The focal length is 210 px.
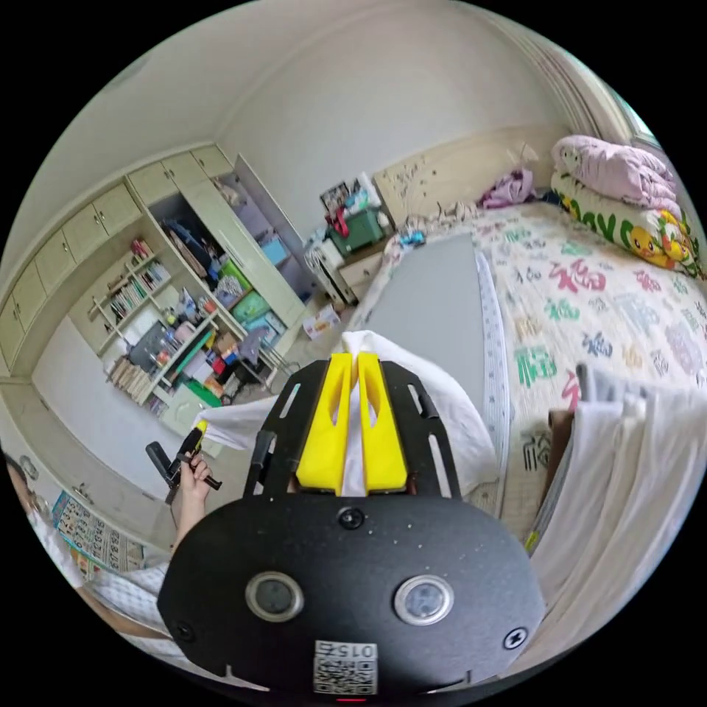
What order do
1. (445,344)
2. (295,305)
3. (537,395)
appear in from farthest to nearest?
1. (295,305)
2. (445,344)
3. (537,395)

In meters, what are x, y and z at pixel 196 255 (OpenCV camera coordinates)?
(-1.473, -0.957, 1.496)

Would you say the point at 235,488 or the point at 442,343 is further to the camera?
the point at 235,488

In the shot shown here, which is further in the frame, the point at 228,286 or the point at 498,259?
the point at 228,286

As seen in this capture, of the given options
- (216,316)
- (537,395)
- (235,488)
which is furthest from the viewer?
(216,316)

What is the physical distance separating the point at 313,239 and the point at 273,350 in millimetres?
1180

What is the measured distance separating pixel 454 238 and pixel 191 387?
236.7cm

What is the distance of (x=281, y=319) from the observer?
2260 millimetres

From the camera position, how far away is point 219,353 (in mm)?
1906

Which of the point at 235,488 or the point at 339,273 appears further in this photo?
the point at 339,273

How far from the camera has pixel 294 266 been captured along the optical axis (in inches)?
100.28

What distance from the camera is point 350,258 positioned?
1.784 meters

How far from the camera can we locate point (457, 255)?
33.10 inches

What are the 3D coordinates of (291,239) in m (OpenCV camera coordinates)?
(-0.746, -1.424, 2.244)

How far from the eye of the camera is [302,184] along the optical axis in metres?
1.695

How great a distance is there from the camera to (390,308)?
2.655ft

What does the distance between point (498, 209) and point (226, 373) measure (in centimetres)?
292.0

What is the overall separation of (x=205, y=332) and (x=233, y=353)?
13.67 inches

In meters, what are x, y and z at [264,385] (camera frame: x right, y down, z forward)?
(-0.876, 0.282, 1.944)

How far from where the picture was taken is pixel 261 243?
219.0 cm

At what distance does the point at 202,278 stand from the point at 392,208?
1891 mm

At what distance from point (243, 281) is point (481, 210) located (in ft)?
7.333

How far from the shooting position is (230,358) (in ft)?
6.012
